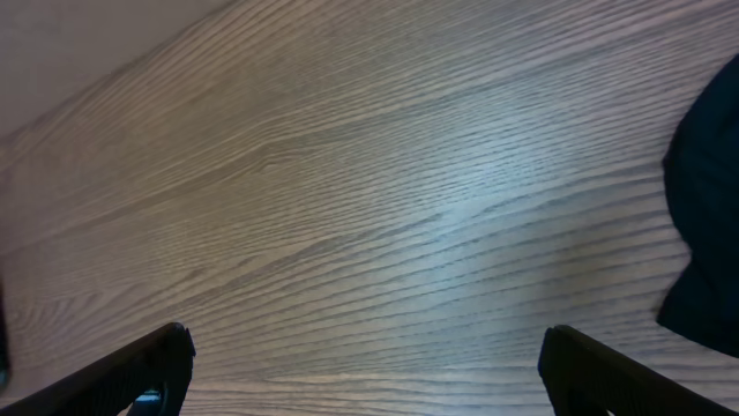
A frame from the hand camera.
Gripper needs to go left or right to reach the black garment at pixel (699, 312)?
right
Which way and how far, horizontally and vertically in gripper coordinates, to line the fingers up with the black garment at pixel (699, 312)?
right 20.6 cm / down 8.4 cm
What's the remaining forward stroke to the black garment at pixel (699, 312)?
11.2 cm
